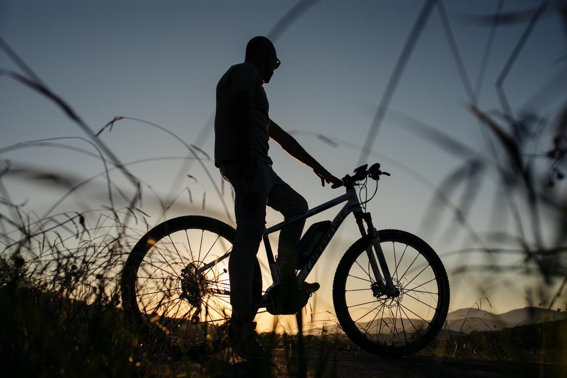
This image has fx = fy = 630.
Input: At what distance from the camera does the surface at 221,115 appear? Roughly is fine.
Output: About 3.4 metres
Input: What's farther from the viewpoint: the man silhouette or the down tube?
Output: The down tube
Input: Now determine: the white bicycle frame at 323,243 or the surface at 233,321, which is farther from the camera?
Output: The white bicycle frame at 323,243
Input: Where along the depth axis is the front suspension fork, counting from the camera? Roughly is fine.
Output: About 3.8 metres
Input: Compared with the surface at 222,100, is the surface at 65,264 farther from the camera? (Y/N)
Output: N
